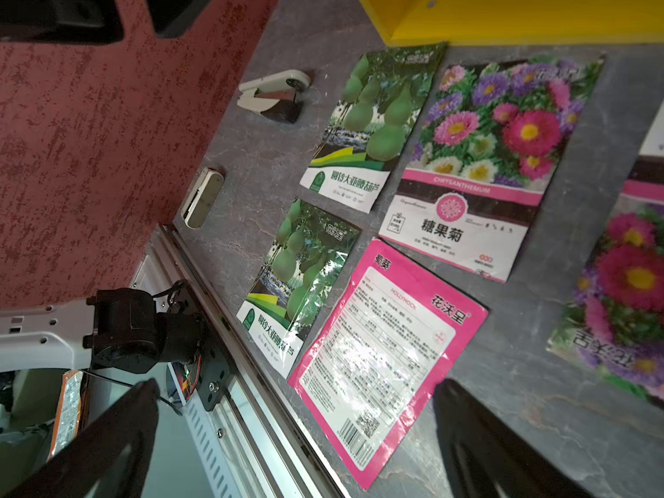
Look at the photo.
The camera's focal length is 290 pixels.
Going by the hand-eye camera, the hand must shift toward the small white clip up.
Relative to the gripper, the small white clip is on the left.
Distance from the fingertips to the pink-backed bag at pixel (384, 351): 193 mm.
